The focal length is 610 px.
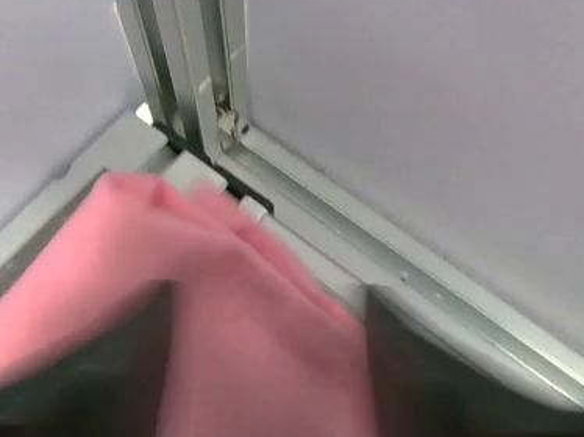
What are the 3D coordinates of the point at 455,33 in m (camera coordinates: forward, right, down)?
(0.141, 0.037, -0.042)

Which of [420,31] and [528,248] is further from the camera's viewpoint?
[528,248]

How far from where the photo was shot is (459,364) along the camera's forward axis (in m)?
0.10

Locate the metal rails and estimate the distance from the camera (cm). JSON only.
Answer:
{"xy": [188, 28], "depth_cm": 19.7}

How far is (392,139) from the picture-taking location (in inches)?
7.34

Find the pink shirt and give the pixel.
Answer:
(244, 278)

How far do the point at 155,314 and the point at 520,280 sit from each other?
12.8cm

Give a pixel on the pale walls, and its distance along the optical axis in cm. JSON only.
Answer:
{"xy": [525, 91], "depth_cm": 14.1}

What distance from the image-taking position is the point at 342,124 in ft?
0.65

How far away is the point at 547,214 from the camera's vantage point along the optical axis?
16.8cm

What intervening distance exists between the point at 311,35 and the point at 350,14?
18mm

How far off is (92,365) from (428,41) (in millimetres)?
107

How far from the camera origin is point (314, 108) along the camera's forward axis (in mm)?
200

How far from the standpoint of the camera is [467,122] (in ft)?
0.53

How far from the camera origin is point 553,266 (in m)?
0.18

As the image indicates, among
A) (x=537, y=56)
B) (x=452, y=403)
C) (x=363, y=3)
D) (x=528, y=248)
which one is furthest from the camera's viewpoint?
(x=528, y=248)

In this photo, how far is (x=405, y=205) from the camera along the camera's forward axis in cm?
20.9

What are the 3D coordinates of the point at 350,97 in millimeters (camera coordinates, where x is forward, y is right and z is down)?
(184, 17, -36)

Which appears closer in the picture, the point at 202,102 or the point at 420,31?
the point at 420,31

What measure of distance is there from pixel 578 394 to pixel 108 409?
167 millimetres
